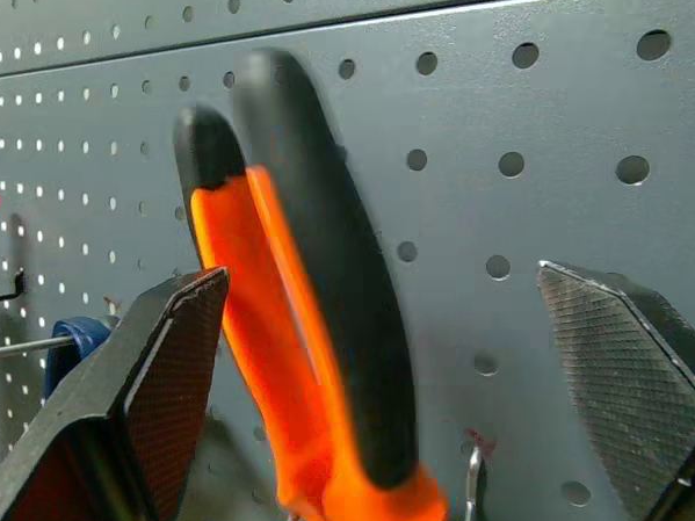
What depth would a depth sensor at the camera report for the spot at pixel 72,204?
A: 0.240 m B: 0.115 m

A: 0.240 m

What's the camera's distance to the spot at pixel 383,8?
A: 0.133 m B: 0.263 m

A: 0.133 m

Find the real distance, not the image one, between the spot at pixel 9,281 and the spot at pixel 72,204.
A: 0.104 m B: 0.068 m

A: 0.104 m

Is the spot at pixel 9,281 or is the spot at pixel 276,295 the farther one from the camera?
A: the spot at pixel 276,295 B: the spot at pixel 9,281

B: the spot at pixel 9,281

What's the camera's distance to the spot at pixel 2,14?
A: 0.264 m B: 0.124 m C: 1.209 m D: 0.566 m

A: 0.264 m

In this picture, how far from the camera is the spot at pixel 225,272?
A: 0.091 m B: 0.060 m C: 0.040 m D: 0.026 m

A: 0.091 m

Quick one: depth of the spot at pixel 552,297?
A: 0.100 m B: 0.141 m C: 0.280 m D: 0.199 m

A: 0.100 m

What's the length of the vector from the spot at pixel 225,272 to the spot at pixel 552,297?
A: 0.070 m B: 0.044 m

A: 0.070 m

